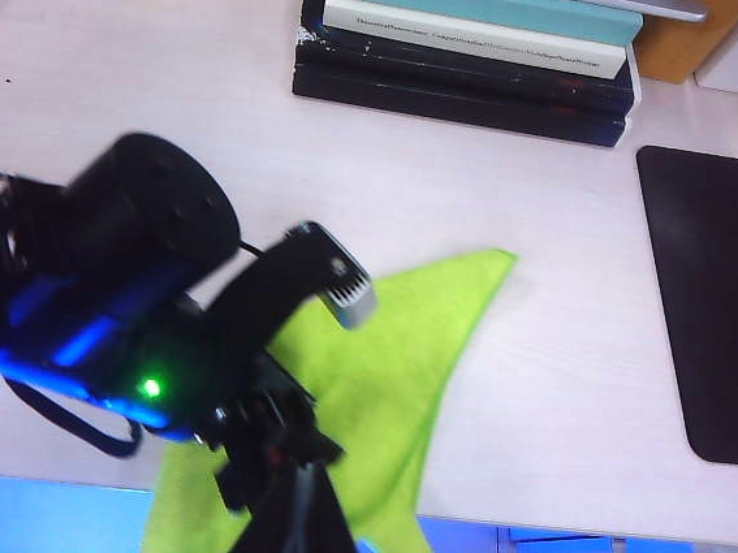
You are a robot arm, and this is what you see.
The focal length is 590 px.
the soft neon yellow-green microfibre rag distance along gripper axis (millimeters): 231
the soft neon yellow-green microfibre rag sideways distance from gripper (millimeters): 15 to the right
